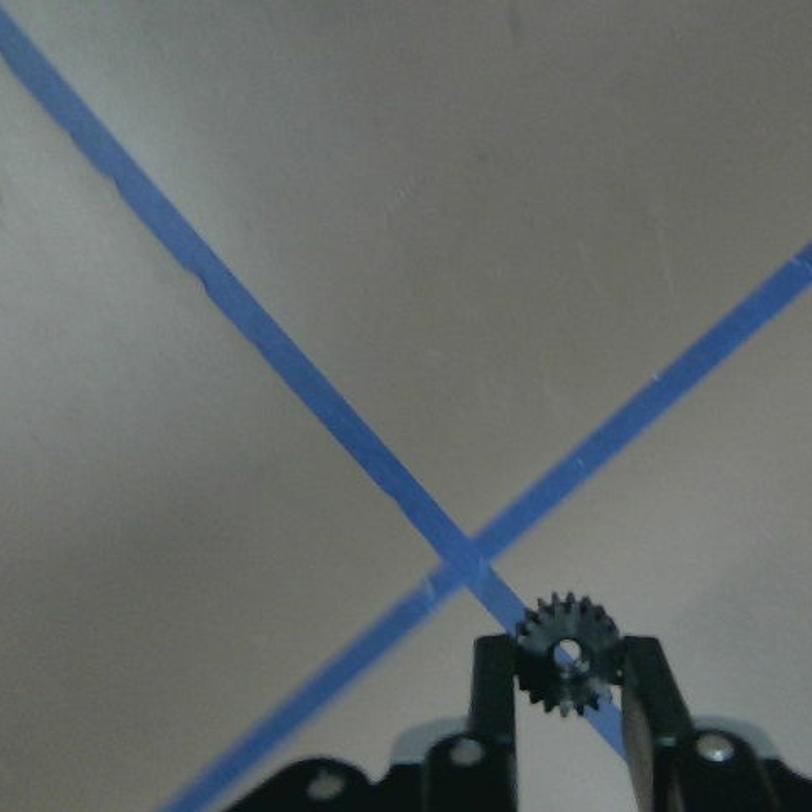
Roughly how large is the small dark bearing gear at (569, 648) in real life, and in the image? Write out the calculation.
True span: about 2.1 cm
Edge pixels: (569, 594), (569, 711)
Apparent span = 711 - 594 = 117 px
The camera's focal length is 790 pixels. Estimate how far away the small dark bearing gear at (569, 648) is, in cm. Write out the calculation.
Distance from the camera = focal length * true span / apparent span = 790 * 2.1 / 117 = 14.2 cm
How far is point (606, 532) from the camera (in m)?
0.25
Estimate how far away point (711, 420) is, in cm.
24.2
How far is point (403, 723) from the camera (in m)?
0.25
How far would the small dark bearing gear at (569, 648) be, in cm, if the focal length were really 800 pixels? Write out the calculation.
Distance from the camera = focal length * true span / apparent span = 800 * 2.1 / 117 = 14.4 cm
